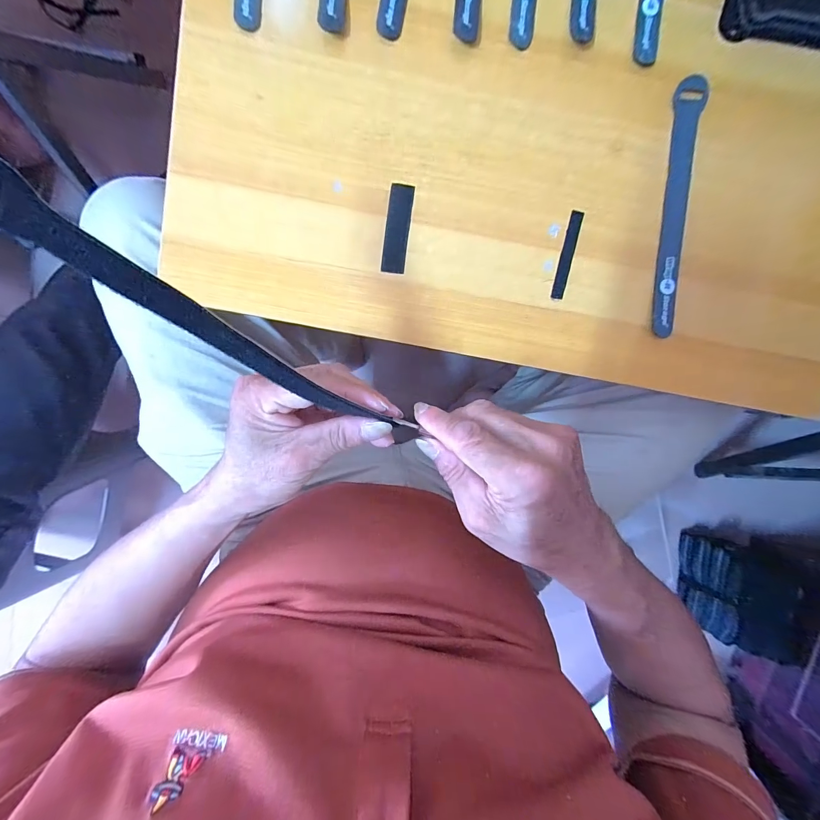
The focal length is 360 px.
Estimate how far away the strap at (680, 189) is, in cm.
29.2
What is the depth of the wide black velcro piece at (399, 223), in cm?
29.3
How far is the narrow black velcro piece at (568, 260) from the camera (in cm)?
29.9
